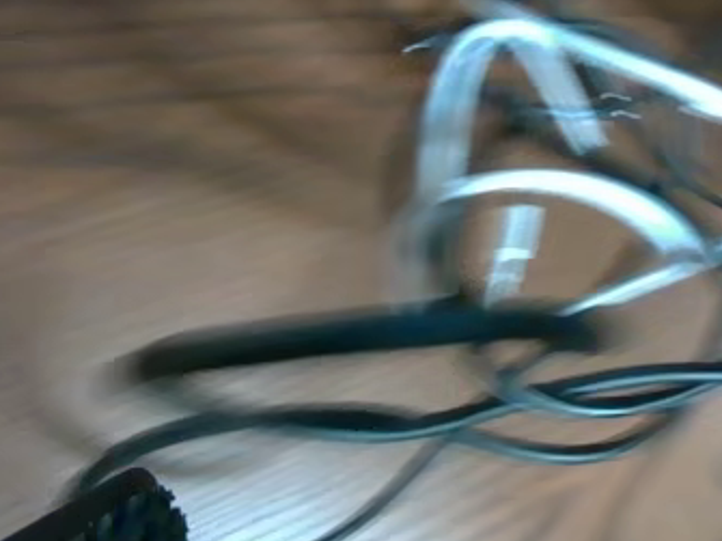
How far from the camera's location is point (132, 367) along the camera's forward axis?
0.781 ft

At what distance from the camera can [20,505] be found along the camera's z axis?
0.737 ft

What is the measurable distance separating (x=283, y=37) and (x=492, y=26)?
9.3 cm

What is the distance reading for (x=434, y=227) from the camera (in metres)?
0.282

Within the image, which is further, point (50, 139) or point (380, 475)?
point (380, 475)

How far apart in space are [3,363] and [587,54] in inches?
10.37

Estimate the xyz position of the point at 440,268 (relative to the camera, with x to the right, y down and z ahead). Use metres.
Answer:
(0.033, -0.001, 0.282)

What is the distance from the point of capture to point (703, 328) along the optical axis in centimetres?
33.6

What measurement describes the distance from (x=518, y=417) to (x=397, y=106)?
0.452 ft

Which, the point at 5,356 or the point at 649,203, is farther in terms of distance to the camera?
the point at 649,203

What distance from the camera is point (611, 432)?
30.9 cm

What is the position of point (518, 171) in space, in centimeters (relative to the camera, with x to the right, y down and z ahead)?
(6.9, -4.3, 29.9)

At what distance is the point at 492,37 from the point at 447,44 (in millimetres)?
23

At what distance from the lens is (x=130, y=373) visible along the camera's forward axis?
0.238 m

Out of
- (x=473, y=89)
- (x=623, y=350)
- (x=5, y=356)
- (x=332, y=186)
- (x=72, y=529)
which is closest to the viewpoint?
(x=72, y=529)

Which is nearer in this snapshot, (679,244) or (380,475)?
(380,475)

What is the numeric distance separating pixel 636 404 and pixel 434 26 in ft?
0.636

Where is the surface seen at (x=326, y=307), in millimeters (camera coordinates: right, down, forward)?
(-12, 13, 263)

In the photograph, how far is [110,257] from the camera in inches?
9.36

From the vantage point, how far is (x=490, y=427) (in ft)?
0.936

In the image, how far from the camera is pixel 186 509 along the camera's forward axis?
0.791 feet

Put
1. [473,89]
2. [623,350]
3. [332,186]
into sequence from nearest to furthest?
[332,186] → [473,89] → [623,350]

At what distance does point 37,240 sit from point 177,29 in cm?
8.4
